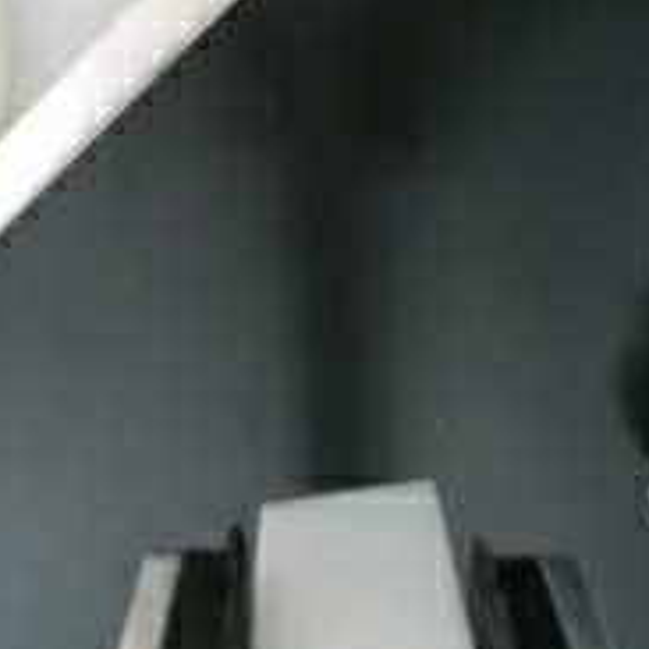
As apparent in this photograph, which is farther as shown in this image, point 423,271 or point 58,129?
point 423,271

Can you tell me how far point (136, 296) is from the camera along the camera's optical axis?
0.13 metres

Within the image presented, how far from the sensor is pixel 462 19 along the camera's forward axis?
0.381 feet

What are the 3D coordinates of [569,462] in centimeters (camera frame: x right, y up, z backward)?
(6.0, -1.9, -13.7)

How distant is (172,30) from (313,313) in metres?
0.05

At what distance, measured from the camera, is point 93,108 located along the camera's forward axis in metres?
0.09

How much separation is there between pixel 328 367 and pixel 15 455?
7.8 centimetres

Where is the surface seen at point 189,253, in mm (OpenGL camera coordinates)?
(-31, 9, -128)

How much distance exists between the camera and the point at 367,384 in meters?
0.13

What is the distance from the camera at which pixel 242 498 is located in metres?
0.14

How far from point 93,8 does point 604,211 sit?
112mm

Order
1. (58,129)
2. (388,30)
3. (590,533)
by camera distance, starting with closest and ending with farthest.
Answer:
(58,129)
(388,30)
(590,533)

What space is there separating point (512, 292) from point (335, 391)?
4.3cm

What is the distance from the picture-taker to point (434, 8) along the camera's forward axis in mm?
116

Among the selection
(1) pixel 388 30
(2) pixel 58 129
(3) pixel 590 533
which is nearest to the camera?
(2) pixel 58 129

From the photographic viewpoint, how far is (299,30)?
0.12 meters

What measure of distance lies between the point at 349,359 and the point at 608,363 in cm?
6.1

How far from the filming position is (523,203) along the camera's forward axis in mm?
124

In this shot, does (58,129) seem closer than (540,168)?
Yes

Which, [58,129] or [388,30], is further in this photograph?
[388,30]

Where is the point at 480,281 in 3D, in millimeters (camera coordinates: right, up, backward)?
(36, 5, -128)

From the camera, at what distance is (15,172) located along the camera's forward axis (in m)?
0.09
